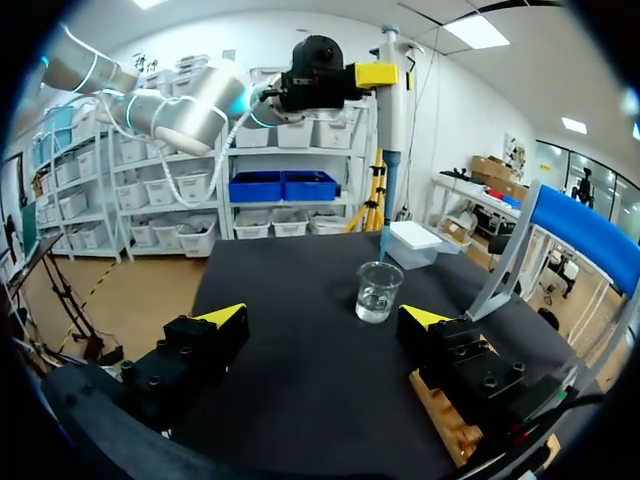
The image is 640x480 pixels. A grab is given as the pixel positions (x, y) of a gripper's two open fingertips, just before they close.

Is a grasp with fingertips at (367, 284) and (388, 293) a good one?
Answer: No

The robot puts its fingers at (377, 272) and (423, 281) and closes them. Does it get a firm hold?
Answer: No

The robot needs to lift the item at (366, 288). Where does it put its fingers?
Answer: [[349, 281], [404, 295]]

